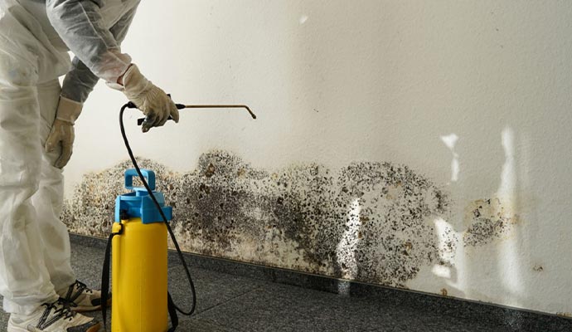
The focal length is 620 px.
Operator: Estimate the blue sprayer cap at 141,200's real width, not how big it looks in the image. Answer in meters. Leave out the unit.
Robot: 0.17
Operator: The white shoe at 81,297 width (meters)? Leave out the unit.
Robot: 0.11
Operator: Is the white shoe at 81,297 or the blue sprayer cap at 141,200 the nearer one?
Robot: blue sprayer cap
